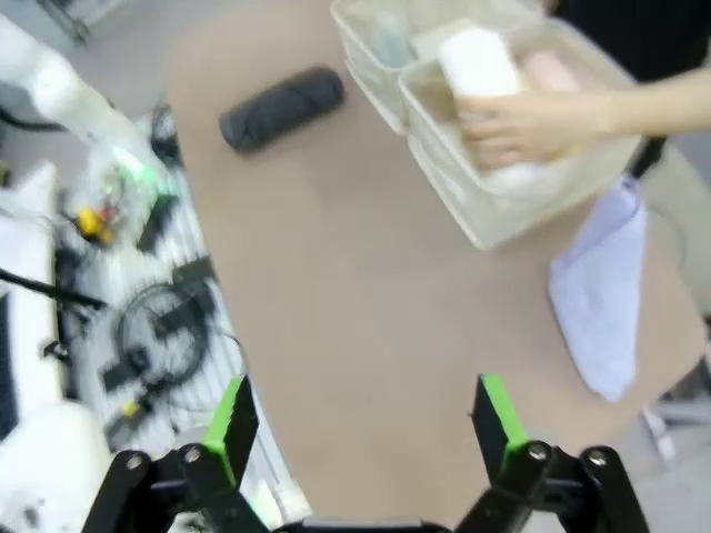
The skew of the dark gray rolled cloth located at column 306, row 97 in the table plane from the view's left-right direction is 26 deg.
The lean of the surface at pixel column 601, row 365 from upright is 40 deg.
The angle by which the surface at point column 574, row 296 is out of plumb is 19 deg.
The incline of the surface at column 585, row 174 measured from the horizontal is 89 deg.
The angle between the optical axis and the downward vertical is 23 deg.
